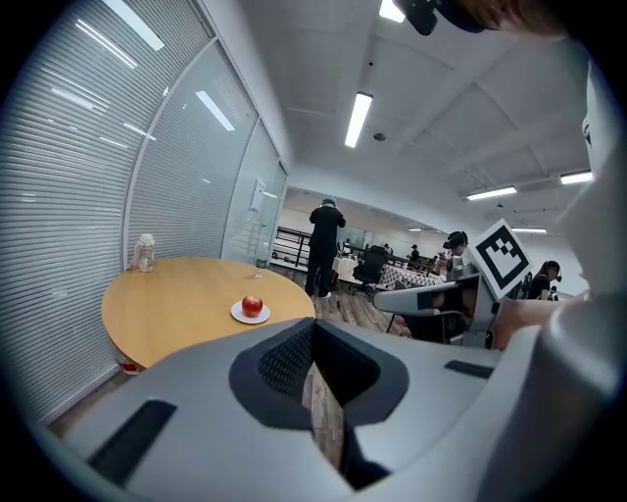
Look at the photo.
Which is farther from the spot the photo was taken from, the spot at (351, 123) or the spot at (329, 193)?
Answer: spot at (329, 193)
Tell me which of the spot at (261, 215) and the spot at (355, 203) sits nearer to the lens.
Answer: spot at (261, 215)
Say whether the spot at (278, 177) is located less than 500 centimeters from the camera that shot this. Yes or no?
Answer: yes
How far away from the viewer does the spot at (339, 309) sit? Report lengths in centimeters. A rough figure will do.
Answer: 226
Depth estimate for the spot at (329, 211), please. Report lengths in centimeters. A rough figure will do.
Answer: 230
